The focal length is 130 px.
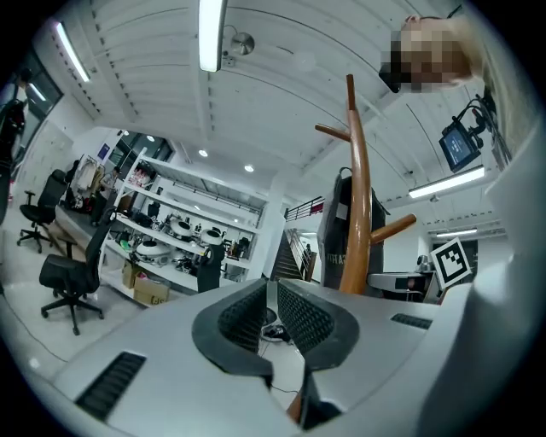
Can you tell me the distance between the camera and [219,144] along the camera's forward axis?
2165mm

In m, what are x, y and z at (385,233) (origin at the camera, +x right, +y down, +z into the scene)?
(0.162, 0.024, 0.150)

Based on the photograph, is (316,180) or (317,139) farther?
(316,180)

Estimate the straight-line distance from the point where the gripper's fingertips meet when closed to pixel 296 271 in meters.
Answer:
5.08

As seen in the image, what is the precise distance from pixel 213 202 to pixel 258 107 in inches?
211.45

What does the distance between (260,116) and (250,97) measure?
310 mm

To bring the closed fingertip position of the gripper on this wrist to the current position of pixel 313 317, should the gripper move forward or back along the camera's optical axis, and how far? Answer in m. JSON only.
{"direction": "back", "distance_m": 0.044}

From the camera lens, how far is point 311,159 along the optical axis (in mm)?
2149

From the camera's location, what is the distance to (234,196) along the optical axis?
1.93 metres

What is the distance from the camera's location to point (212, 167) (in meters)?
5.38

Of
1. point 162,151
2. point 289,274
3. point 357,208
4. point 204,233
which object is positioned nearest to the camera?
point 357,208

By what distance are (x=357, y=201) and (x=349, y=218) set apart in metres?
0.09

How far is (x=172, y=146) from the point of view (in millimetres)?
5092

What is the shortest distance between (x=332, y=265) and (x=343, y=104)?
68.47 inches

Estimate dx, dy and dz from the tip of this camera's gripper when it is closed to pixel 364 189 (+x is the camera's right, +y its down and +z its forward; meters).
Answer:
(0.138, -0.096, 0.066)

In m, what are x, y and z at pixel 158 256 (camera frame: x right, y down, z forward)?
(-1.393, 0.484, 1.245)

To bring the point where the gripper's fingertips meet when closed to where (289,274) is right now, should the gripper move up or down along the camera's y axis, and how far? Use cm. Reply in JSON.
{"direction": "down", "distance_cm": 202.6}

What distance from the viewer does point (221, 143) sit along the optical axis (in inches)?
85.64

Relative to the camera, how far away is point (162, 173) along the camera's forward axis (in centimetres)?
167.1

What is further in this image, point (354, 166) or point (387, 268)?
point (387, 268)

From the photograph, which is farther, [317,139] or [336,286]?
[317,139]

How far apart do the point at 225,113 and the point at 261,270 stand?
2.47 m

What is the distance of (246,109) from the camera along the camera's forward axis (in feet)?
4.88

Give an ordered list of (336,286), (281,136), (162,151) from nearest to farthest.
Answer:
(336,286) < (281,136) < (162,151)

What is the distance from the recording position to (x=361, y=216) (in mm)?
165

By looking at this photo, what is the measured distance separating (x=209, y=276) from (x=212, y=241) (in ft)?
2.16

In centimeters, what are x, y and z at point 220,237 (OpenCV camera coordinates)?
(-71.8, 28.9, 171.9)
